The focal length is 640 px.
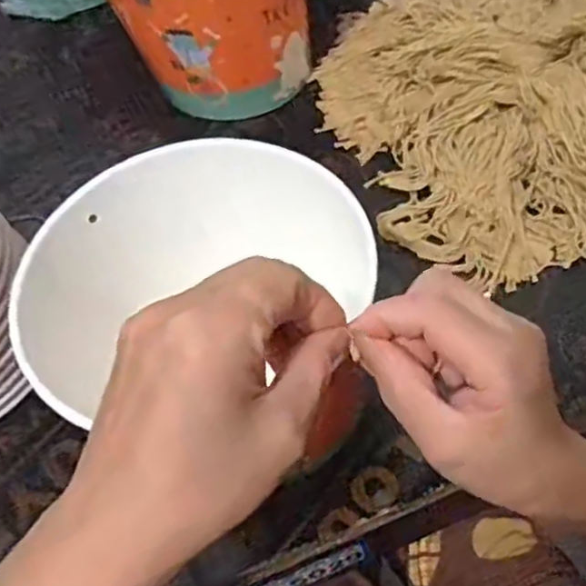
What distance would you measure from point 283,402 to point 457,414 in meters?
0.07

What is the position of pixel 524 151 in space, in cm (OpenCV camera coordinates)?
(17.0, -10.4, 45.1)

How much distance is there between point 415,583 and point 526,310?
1.126 feet

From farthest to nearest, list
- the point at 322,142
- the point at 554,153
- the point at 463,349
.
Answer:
the point at 322,142 → the point at 554,153 → the point at 463,349

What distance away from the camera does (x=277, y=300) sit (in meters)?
0.23

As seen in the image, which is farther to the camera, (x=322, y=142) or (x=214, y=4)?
(x=322, y=142)

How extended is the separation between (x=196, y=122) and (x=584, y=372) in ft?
1.22

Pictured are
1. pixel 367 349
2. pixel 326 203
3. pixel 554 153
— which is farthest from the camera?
pixel 554 153

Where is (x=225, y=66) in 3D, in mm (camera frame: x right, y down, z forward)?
(-43, -169, 517)

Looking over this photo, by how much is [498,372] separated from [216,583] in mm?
382

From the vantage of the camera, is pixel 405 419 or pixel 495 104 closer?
pixel 405 419

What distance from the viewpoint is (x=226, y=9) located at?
479 mm

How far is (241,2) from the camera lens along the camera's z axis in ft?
1.57

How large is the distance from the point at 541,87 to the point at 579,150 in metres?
0.06

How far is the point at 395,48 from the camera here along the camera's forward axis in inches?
21.15

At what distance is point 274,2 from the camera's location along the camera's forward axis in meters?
0.49

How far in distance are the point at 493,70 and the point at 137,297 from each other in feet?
1.03

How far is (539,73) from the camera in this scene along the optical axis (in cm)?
47.2

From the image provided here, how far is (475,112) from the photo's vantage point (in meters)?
0.47

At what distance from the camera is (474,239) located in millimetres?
446

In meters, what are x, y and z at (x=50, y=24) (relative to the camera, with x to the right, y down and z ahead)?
(-0.210, -0.245, 0.676)

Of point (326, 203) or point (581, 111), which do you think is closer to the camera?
point (326, 203)

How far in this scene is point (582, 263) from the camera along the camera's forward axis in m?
0.43
